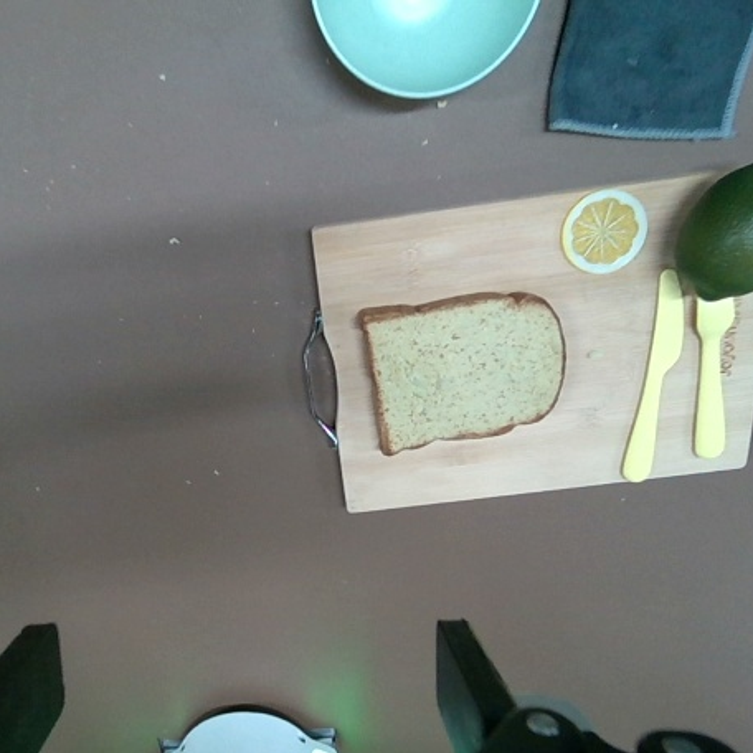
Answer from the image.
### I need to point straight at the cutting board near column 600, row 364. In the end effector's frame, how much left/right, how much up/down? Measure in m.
The gripper should go 0.252 m right and 0.048 m up.

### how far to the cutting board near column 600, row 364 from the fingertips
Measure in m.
It's 0.420 m.

